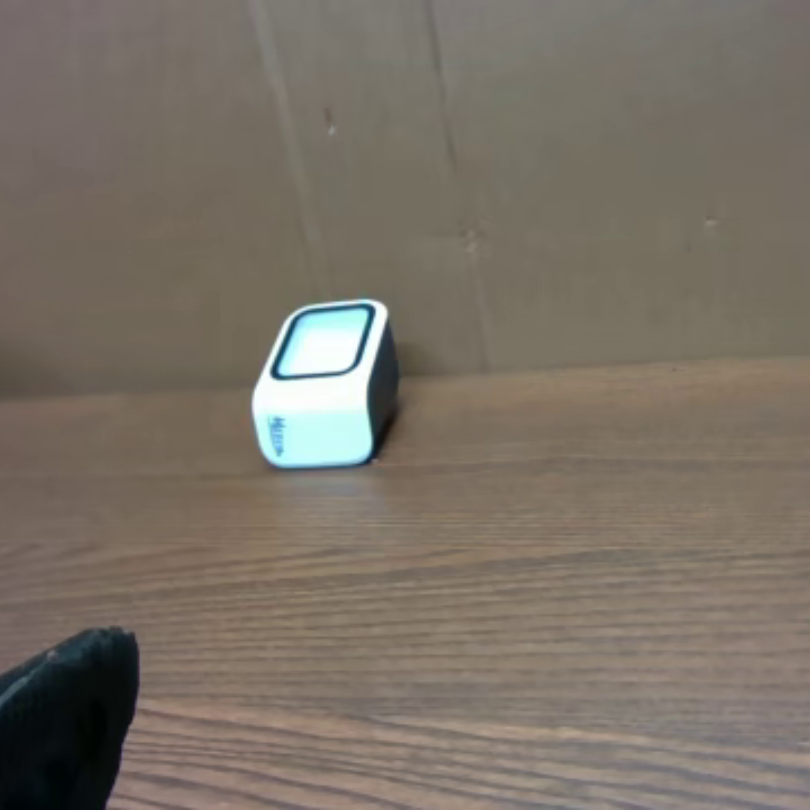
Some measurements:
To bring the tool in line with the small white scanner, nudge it left.
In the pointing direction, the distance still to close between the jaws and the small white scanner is 39.8 cm.
